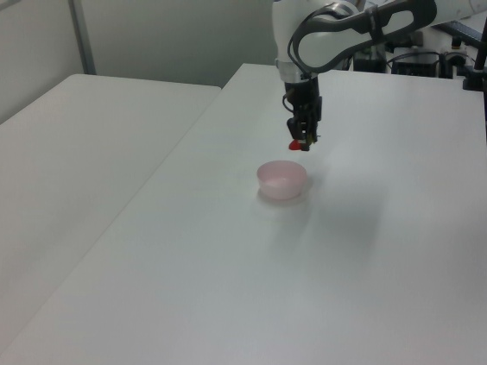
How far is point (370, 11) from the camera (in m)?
0.919
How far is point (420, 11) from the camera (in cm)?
88.4
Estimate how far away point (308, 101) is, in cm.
116.0
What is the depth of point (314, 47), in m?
0.970
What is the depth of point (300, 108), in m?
1.173
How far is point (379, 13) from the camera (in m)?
0.909
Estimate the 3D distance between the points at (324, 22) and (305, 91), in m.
0.207
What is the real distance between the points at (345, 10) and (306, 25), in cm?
10.2
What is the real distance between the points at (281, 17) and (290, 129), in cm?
24.6
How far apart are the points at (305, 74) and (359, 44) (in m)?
0.182
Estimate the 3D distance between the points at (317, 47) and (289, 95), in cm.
20.6
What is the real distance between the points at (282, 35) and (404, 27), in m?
0.258
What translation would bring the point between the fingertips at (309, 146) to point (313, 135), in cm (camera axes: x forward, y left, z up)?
0.0, -0.8, 2.7
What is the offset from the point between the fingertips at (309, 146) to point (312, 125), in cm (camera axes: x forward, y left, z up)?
-1.3, -0.4, 4.8
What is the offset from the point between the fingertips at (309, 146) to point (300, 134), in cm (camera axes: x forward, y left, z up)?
-7.6, 3.4, 1.9
